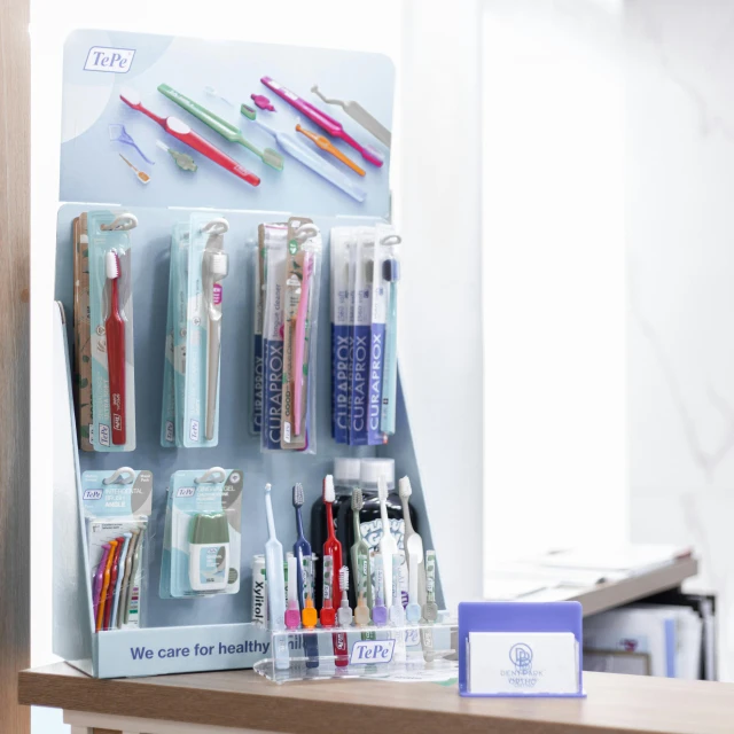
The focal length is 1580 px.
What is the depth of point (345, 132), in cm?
161.4
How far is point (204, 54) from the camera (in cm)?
156.9
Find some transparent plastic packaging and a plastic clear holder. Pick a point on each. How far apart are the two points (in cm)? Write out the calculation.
Transparent plastic packaging: at (110, 330), depth ≈ 146.7 cm
Plastic clear holder: at (364, 653), depth ≈ 140.8 cm
Difference across the image ≈ 37.3 cm
Depth difference = 146.7 - 140.8 = 5.9 cm
Distance = √(difference across the image² + depth difference²) = √(37.3² + 5.9²) = 37.8 cm
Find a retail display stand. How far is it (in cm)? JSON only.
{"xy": [155, 215], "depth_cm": 151.3}
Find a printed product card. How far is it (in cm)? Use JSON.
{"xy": [220, 124], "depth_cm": 156.8}
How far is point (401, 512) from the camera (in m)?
1.524
